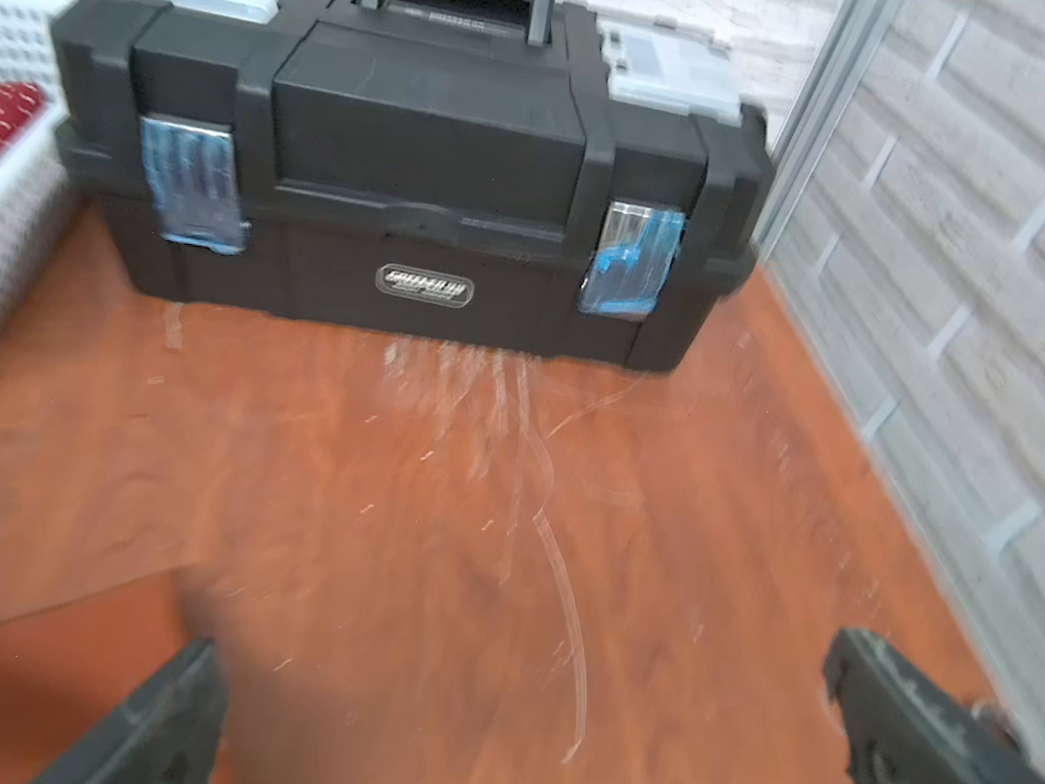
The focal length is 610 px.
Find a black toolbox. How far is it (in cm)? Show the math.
Pixel: (409, 164)
Opposite edges: (55, 68), (773, 177)
Apparent size = √((773 − 55)² + (177 − 68)²) = 726 px
Real size ≈ 38.2 cm
Distance = focal length × real size / apparent size = 610 × 38.2 / 726 = 32.1 cm
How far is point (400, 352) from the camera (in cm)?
43.3
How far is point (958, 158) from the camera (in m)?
0.423
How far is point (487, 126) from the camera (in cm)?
32.3
